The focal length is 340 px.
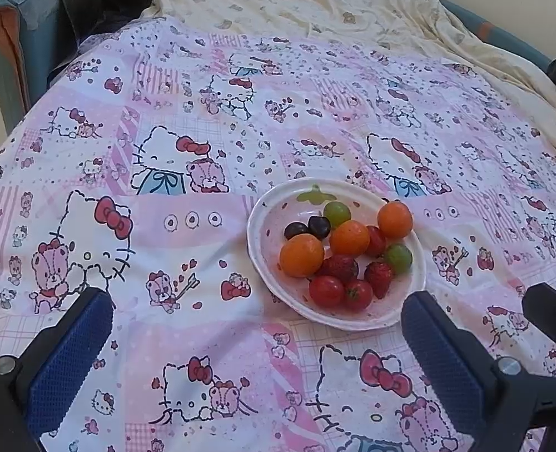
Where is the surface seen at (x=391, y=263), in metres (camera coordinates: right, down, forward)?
(0.120, 0.041, 0.348)

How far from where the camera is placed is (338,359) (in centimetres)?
28.3

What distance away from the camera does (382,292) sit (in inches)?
13.22

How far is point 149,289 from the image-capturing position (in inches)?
11.35

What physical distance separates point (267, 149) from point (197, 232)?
16.9cm

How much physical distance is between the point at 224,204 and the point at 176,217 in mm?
52

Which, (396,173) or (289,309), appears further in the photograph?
(396,173)

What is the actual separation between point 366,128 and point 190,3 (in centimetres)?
77.7

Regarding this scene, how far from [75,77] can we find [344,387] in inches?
19.28

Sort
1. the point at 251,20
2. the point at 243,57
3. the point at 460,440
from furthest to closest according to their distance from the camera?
the point at 251,20 → the point at 243,57 → the point at 460,440

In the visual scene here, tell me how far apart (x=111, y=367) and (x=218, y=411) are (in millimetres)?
85

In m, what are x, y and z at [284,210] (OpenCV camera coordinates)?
(0.007, -0.017, 0.383)

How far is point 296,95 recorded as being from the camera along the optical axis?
0.562 metres

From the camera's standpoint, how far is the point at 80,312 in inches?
3.52

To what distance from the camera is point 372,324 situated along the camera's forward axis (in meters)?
0.292

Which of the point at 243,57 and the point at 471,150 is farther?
the point at 243,57

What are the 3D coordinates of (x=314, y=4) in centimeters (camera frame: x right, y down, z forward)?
(15.7, -85.8, 113.3)

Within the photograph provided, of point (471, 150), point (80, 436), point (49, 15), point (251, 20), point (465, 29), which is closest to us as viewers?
point (80, 436)

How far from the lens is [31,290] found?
24.2 centimetres

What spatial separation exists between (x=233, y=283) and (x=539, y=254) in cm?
42.8

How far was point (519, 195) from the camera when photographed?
48.4cm

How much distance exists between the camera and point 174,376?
0.743 ft
